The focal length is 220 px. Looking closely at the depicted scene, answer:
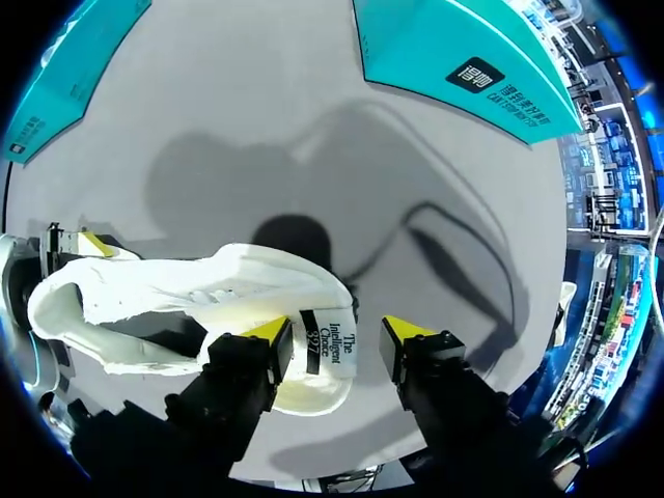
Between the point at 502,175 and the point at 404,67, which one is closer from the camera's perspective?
the point at 404,67

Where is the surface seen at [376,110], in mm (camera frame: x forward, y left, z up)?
(204, -42, 137)

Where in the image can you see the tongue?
[329, 351]

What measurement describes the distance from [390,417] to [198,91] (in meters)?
0.47

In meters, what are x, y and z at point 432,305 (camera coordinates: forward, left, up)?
(0.230, -0.111, -0.077)

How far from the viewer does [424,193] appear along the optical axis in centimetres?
22.0

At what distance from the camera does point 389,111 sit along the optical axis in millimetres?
207

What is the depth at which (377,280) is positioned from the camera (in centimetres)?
21.1

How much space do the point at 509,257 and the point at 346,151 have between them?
29.4cm

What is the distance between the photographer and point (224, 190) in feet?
0.57

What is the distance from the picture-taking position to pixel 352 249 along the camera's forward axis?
0.669 ft

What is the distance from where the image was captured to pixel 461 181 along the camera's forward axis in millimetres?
233

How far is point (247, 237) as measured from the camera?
182 mm

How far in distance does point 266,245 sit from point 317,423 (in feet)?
0.76

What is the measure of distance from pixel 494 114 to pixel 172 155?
0.41 m

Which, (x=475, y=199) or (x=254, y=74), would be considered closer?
(x=254, y=74)

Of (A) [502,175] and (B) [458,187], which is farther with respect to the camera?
(A) [502,175]

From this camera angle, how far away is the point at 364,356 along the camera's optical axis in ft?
0.70
